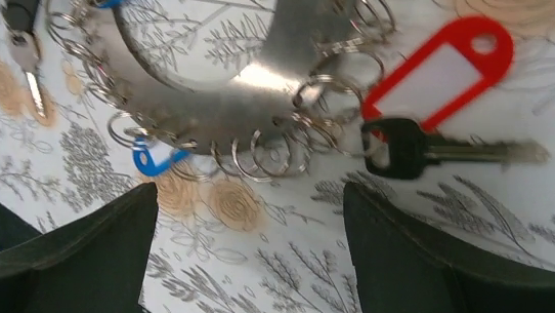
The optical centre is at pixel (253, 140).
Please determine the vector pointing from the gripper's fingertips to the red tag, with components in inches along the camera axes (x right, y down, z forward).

2.5, -1.7, -1.3

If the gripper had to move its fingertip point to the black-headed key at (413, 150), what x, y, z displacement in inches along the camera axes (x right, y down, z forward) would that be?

2.1, -0.6, -0.7

